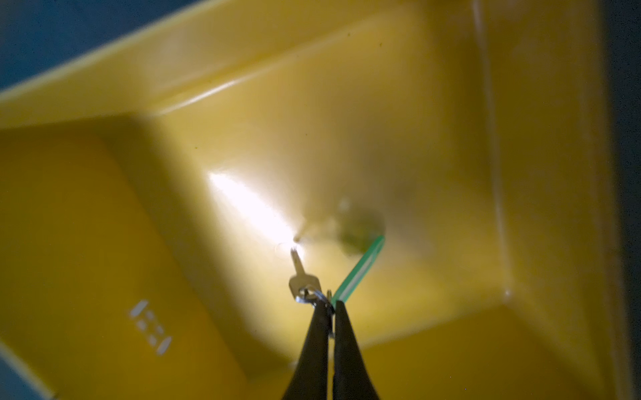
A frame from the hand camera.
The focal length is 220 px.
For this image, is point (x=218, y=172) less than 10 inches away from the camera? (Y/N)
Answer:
Y
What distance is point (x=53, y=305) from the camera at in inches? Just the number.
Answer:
3.0
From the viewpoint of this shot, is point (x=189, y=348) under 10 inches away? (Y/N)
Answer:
Y
